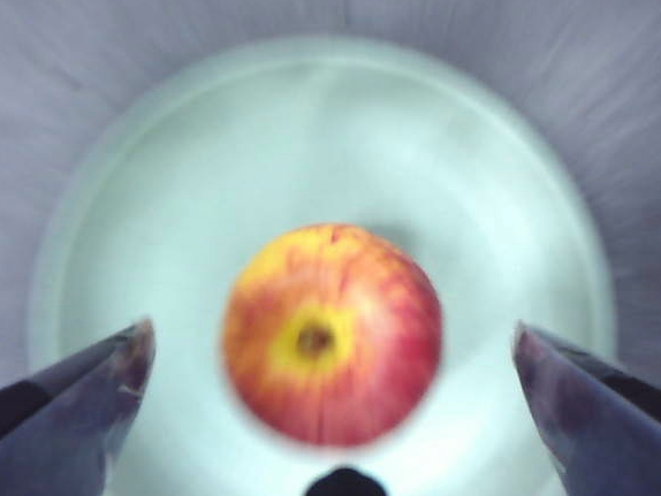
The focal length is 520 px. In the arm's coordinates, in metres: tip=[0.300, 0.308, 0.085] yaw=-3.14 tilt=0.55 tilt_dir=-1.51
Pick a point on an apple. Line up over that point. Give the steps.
Apple: pixel (331, 334)
Where the gripper would land: (337, 334)
Error right in the picture ~ -0.002 m
Error up in the picture ~ 0.000 m
Picture right, in the arm's axes = (cos(yaw), sin(yaw)) = (cos(-3.14), sin(-3.14)) = (-1.000, -0.002)
Picture up, in the arm's axes = (-sin(yaw), cos(yaw)) = (0.002, -1.000)
Move = error right * picture right + error up * picture up = -0.002 * (-1.000, -0.002) + 0.000 * (0.002, -1.000) = (0.002, 0.000) m
New position = tip + move = (0.300, 0.308) + (0.002, 0.000) = (0.302, 0.308) m
Length of the move = sqrt(0.002**2 + 0.000**2) = 0.002 m
Lined up already (within 0.02 m)? 0.002 < 0.02, so yes
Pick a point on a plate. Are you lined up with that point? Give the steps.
Plate: pixel (501, 200)
Where the gripper would land: (337, 334)
Error right in the picture ~ 0.059 m
Error up in the picture ~ 0.050 m
Picture right, in the arm's axes = (cos(yaw), sin(yaw)) = (cos(-3.14), sin(-3.14)) = (-1.000, -0.002)
Picture up, in the arm's axes = (-sin(yaw), cos(yaw)) = (0.002, -1.000)
Move = error right * picture right + error up * picture up = 0.059 * (-1.000, -0.002) + 0.050 * (0.002, -1.000) = (-0.059, -0.050) m
New position = tip + move = (0.300, 0.308) + (-0.059, -0.050) = (0.241, 0.258) m
Length of the move = sqrt((-0.059)**2 + (-0.050)**2) = 0.077 m
Lined up (within 0.02 m)? 0.077 >= 0.02, so no
